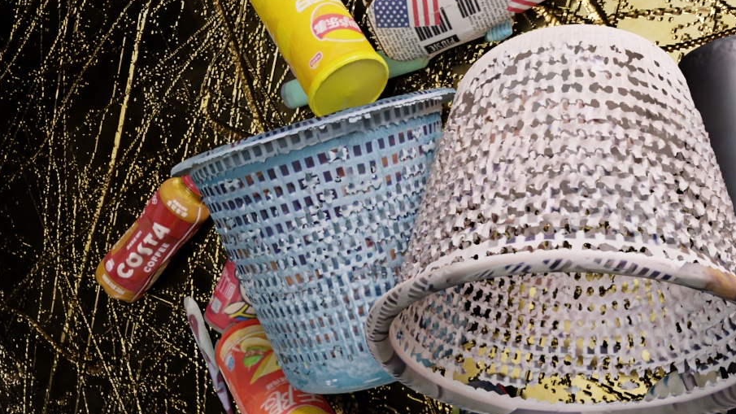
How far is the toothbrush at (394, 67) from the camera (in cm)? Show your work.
Edge pixels: (281, 97), (513, 23)
Actual size parallel to the image plane ≈ 21.3 cm
Apparent size = sqrt((513 - 281)^2 + (97 - 23)^2) = 244 px
Focal length ≈ 750 px
Depth = focal length * actual size / apparent size = 750 * 21.3 / 244 = 65.5 cm
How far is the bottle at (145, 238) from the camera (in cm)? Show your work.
Edge pixels: (196, 185), (107, 293)
Actual size parallel to the image plane ≈ 14.5 cm
Apparent size = sqrt((196 - 107)^2 + (293 - 185)^2) = 140 px
Depth = focal length * actual size / apparent size = 750 * 14.5 / 140 = 77.7 cm
